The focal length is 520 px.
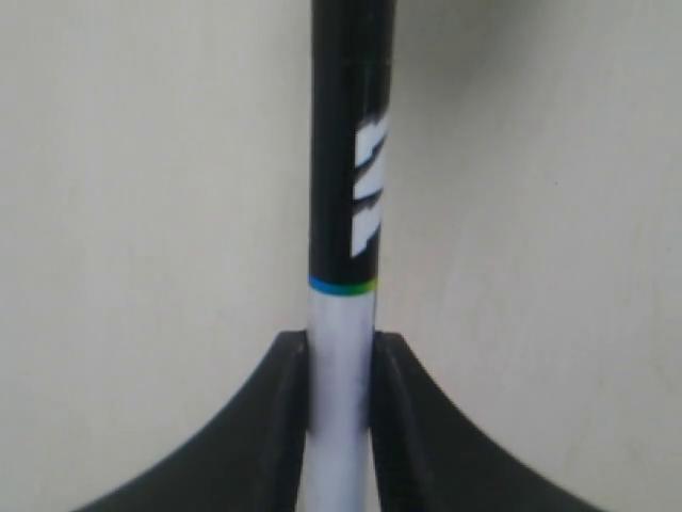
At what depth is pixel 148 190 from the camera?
17.2cm

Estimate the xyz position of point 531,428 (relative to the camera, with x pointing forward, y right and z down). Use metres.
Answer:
(0.167, 0.060, 0.062)

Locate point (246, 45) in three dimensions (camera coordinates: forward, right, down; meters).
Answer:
(0.155, -0.027, -0.055)

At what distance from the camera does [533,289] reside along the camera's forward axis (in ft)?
0.51

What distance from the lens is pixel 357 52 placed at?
0.286 ft

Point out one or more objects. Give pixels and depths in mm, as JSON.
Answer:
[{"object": "slim black-and-white marker", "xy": [343, 213], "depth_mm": 96}]

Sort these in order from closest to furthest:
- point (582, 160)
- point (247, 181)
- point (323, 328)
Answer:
1. point (323, 328)
2. point (582, 160)
3. point (247, 181)

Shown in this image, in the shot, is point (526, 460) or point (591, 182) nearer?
point (591, 182)

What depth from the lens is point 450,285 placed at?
0.16 meters

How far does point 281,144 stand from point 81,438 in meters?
0.14

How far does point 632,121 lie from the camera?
13.9 cm

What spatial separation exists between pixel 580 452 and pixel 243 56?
15.9 cm

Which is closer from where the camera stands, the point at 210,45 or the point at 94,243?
the point at 210,45

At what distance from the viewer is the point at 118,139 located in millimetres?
170

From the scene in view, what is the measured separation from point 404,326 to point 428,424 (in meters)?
0.09

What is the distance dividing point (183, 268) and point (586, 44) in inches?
5.40

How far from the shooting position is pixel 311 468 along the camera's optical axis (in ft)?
0.38

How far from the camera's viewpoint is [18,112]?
0.17 meters
